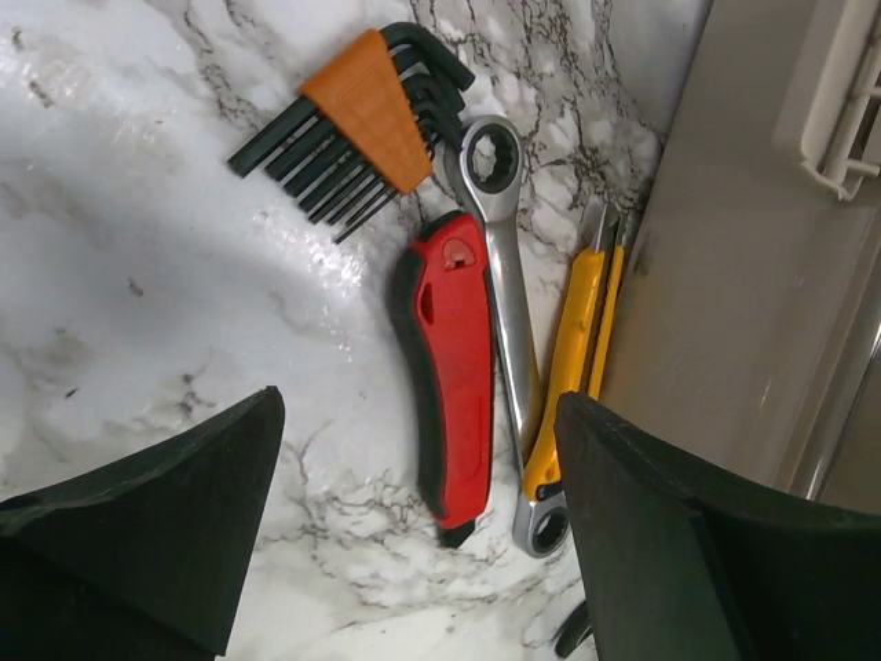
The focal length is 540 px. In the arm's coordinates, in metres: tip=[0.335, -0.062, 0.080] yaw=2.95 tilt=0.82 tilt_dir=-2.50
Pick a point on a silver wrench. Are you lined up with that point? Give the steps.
Silver wrench: pixel (490, 198)
Going straight down, the gripper lands at: (324, 345)
Gap right in the picture: about 0.069 m
Gap up in the picture: about 0.051 m
Picture right, in the arm's axes = (cos(yaw), sin(yaw)) = (cos(2.95), sin(2.95)) = (-0.982, 0.190)
Picture up, in the arm's axes = (-sin(yaw), cos(yaw)) = (-0.190, -0.982)
Move = gap right * picture right + gap up * picture up = 0.069 * (-0.982, 0.190) + 0.051 * (-0.190, -0.982) = (-0.077, -0.037) m
Goal = tip + move = (0.335, -0.062) + (-0.077, -0.037) = (0.258, -0.099) m
Distance to move = sqrt((-0.077)^2 + (-0.037)^2) = 0.085 m
Lined up (within 0.02 m)? 0.085 >= 0.02, so no
